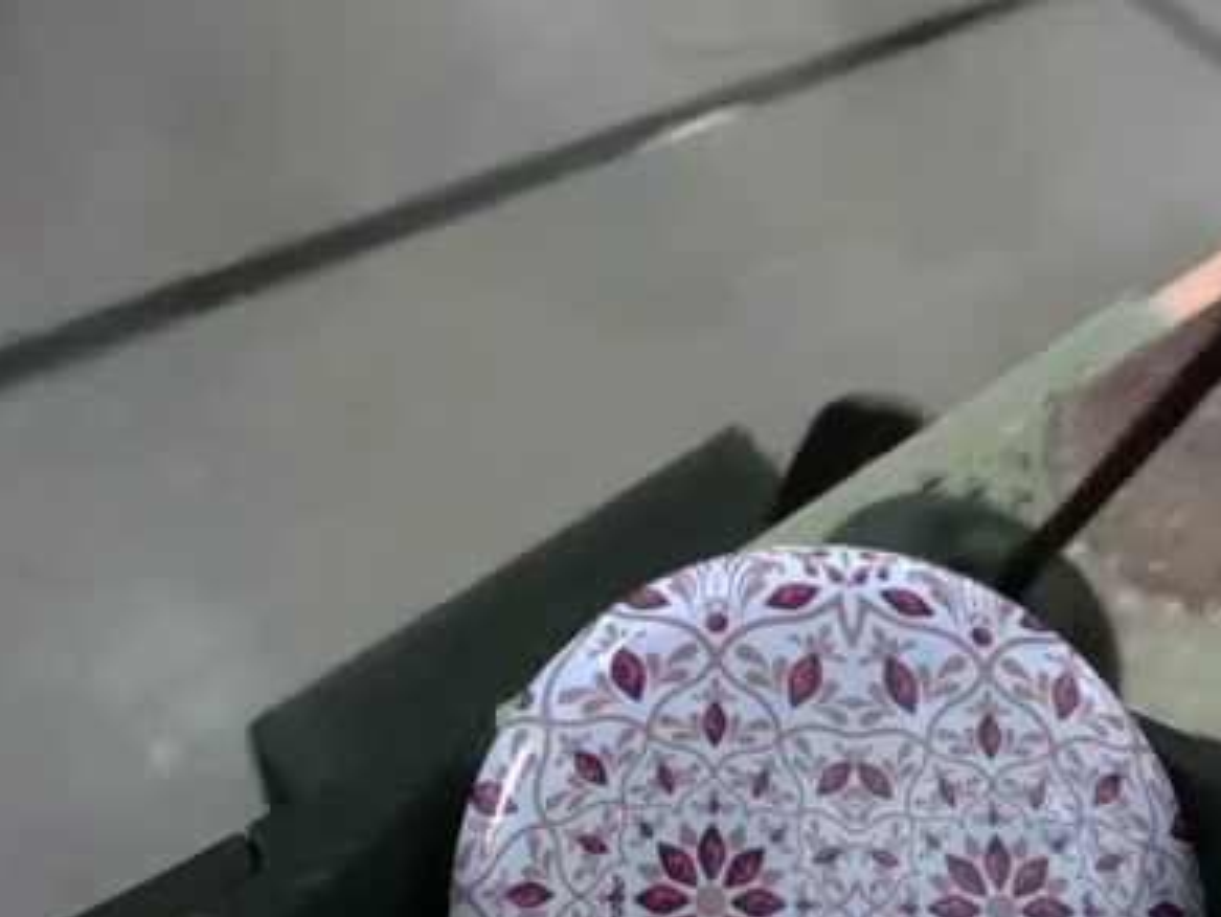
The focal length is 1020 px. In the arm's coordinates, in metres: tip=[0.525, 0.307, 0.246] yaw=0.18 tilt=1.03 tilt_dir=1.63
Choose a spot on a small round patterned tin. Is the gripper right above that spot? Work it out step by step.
Small round patterned tin: at (830, 849)
Where the gripper would land: (799, 750)
Error right in the image ≈ -0.005 m (as if seen from straight overhead; perspective puts the point's pixel right of the landing spot)
Error up in the image ≈ -0.020 m
Image right, in the arm's axes = (cos(yaw), sin(yaw)) = (cos(0.18), sin(0.18)) = (0.984, 0.179)
Image up, in the arm's axes = (-sin(yaw), cos(yaw)) = (-0.179, 0.984)
Move = error right × image right + error up × image up = -0.005 × (0.984, 0.179) + (-0.020) × (-0.179, 0.984) = (-0.001, -0.021) m
Target = tip + move = (0.525, 0.307) + (-0.001, -0.021) = (0.524, 0.286) m
Distance to move = √((-0.001)² + (-0.021)²) = 0.021 m
Lined up (within 0.02 m)? 0.021 ≥ 0.02, so no
